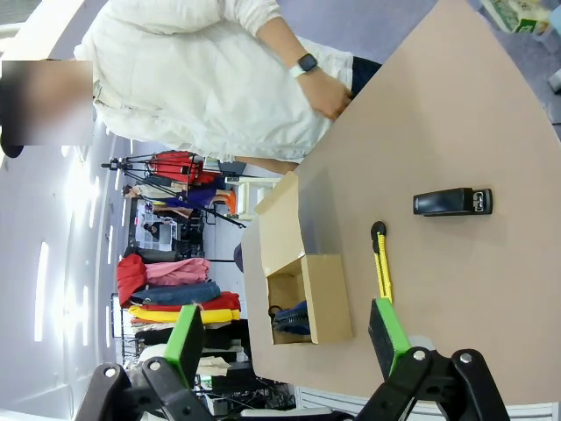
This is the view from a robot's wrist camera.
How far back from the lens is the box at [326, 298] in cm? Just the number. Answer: 61.5
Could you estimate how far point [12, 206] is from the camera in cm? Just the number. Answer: 221.1
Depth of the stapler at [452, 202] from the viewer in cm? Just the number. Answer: 34.9
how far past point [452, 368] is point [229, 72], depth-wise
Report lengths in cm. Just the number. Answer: 58.6
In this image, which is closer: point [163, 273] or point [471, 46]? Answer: point [471, 46]
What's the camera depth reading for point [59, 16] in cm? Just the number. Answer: 249.9
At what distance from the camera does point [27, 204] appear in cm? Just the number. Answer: 254.9
